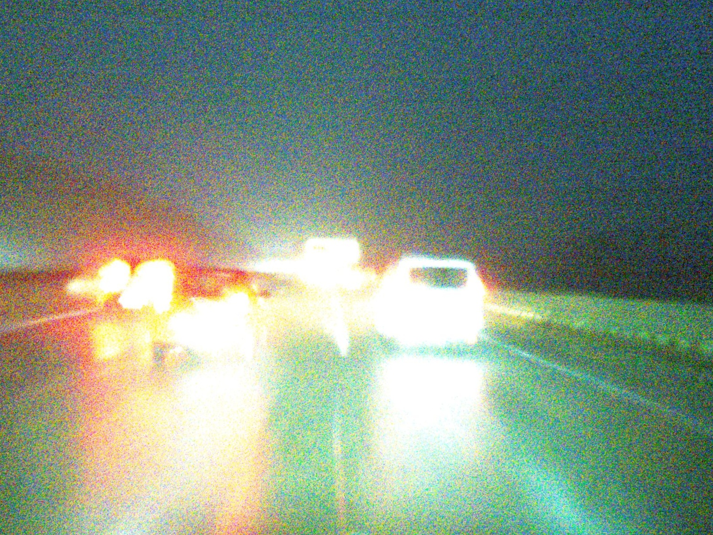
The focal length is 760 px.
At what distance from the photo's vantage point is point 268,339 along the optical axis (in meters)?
10.7

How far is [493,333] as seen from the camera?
1334 centimetres

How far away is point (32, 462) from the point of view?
591 centimetres

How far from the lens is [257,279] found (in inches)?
420

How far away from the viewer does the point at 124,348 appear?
409 inches

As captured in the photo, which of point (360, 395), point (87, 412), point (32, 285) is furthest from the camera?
point (32, 285)

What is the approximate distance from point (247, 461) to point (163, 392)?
13.9 feet

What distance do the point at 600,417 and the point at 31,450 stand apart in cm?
589

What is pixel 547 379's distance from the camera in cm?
1148

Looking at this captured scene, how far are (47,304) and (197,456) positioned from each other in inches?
721

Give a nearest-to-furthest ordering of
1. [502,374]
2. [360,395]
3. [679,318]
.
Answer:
[360,395], [502,374], [679,318]

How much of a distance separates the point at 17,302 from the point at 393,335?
40.7 feet

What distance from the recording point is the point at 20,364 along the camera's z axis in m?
11.6

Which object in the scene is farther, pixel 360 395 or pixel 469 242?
pixel 469 242

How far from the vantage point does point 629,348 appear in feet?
60.3

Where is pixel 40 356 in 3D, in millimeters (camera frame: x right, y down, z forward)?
(-5187, 1403, 12268)

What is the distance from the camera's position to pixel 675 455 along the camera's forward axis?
22.2 ft

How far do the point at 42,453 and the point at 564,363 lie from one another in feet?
31.9

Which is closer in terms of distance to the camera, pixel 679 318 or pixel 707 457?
pixel 707 457

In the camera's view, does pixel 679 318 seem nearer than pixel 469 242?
No

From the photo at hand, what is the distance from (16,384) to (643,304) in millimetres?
14126

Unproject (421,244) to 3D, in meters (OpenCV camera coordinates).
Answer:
(1.13, -0.38, 13.20)

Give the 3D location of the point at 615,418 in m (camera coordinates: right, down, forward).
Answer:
(2.87, 1.59, 8.46)
